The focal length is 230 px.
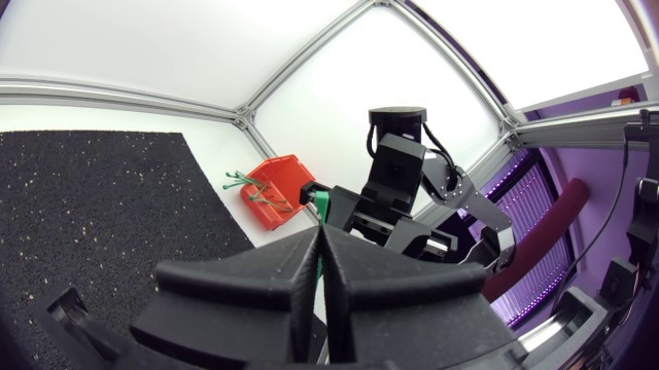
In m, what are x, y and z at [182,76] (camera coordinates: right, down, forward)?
(-0.367, -0.244, 0.515)

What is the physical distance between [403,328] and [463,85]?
2.867ft

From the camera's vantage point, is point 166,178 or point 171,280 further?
point 166,178

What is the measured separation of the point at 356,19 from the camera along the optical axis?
0.748 metres

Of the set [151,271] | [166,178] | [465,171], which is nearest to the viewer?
[151,271]

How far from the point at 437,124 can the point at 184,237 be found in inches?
30.82

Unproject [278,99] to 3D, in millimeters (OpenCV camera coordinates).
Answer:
(-157, -261, 856)

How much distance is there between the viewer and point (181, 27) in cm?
38.4

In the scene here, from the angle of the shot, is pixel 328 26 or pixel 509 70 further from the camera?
pixel 328 26

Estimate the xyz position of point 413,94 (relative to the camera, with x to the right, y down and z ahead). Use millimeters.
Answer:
(322, -253, 730)

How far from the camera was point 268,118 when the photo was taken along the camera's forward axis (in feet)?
2.864

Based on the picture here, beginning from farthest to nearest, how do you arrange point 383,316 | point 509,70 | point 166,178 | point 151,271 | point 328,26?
point 328,26 > point 509,70 > point 166,178 > point 151,271 > point 383,316

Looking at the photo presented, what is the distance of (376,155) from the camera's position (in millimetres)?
206

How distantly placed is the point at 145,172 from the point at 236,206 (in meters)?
0.240

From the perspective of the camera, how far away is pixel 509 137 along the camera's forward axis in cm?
60.4

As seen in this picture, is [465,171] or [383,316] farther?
[465,171]

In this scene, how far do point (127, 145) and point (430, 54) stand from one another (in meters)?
0.922

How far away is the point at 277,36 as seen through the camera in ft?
2.131

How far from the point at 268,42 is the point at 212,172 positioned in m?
0.432

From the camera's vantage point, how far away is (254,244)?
1.619 feet

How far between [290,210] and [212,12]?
1.972 ft

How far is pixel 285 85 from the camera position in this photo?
844mm

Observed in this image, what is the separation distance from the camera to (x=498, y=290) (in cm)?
153.3
